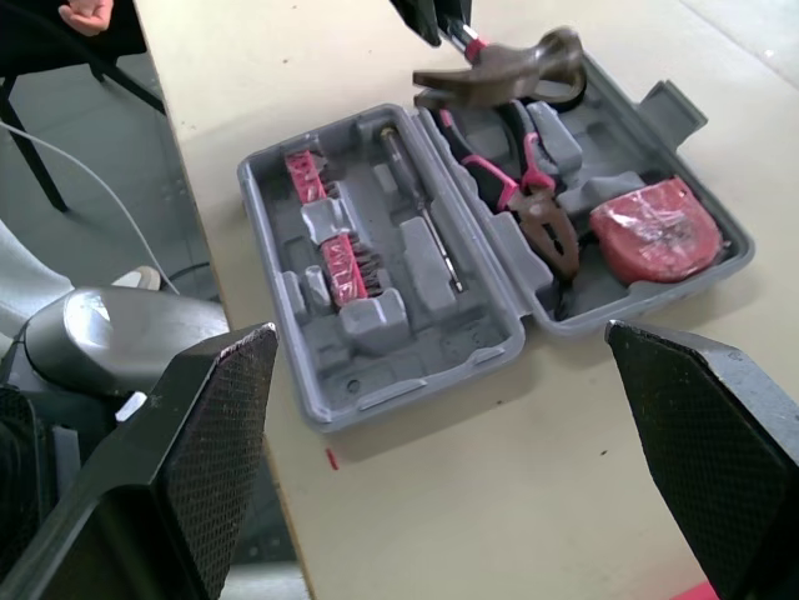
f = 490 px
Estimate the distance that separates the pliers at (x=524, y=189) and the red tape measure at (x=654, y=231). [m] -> roughly 0.077 m
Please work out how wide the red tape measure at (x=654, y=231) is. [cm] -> roughly 5.9 cm
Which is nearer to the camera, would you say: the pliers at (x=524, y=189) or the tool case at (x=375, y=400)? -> the tool case
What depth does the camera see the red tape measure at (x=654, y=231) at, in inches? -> roughly 10.1 in
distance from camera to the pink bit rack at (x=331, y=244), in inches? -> roughly 11.4 in
